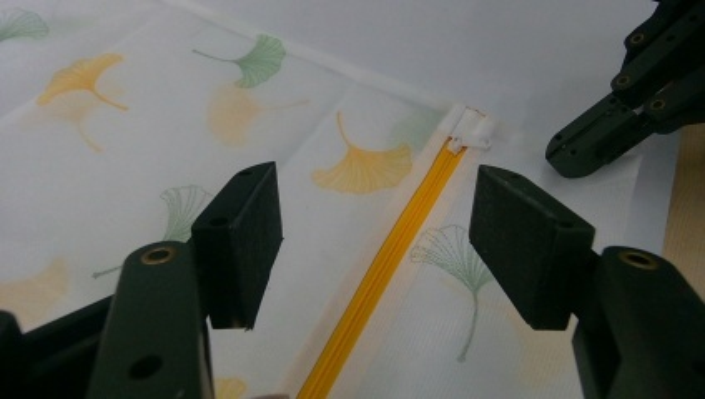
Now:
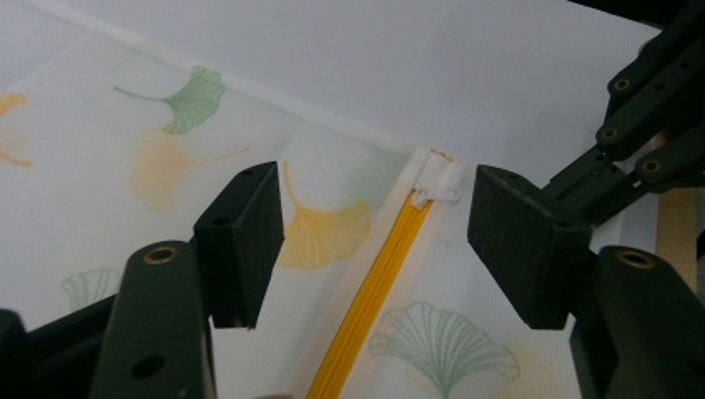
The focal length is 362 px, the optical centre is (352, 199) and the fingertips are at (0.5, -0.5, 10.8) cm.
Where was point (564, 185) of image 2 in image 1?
[581, 125]
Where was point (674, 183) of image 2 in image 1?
[678, 120]
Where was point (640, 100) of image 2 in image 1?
[652, 51]
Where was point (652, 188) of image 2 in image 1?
[659, 127]
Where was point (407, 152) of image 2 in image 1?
[445, 108]
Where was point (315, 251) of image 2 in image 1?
[365, 181]
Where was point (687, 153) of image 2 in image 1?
[690, 90]
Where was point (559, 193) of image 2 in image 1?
[579, 129]
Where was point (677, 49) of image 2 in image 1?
[686, 5]
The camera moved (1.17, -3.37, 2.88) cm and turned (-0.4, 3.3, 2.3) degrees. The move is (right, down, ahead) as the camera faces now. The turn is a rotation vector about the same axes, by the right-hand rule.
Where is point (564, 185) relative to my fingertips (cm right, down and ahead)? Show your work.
Match in image 1: (581, 125)
Lens distortion: small
With the camera's turn undone = (581, 125) rotated by (0.4, -3.3, -2.3) degrees = (550, 116)
Disparity in y = 116 − 185 = -69 px
Pixels from centre = 116 − 199 = -83 px
Depth = (focal length × move down − pixels from centre × move ahead) ÷ disparity = (362 × (-3.37) − (-83) × 2.88) ÷ (-69) = (-1219.94 − (-239.04)) ÷ (-69) = -980.9 ÷ (-69) = 14.2 cm
Right of the camera = (x − centre x) × depth ÷ focal length = (564 − 352) × 14.2 ÷ 362 = 8.3 cm
Down from the camera = (y − centre y) × depth ÷ focal length = (185 − 199) × 14.2 ÷ 362 = -0.5 cm
From the fingertips = (right, down, depth) − fingertips = (8.3, -0.5, 14.2) − (0.5, -0.5, 10.8) = (7.8, 0.0, 3.4) cm
Between the fingers? no
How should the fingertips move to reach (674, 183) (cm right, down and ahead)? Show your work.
Match in image 1: (678, 120)
Lens distortion: small
With the camera's turn undone = (678, 120) rotated by (0.4, -3.3, -2.3) degrees = (639, 109)
Disparity in y = 109 − 183 = -74 px
Pixels from centre = 109 − 199 = -90 px
Depth = (focal length × move down − pixels from centre × move ahead) ÷ disparity = (362 × (-3.37) − (-90) × 2.88) ÷ (-74) = (-1219.94 − (-259.2)) ÷ (-74) = -960.74 ÷ (-74) = 13.0 cm
Right of the camera = (x − centre x) × depth ÷ focal length = (674 − 352) × 13.0 ÷ 362 = 11.6 cm
Down from the camera = (y − centre y) × depth ÷ focal length = (183 − 199) × 13.0 ÷ 362 = -0.6 cm
From the fingertips = (right, down, depth) − fingertips = (11.6, -0.6, 13.0) − (0.5, -0.5, 10.8) = (11.1, -0.1, 2.2) cm
Between the fingers? no
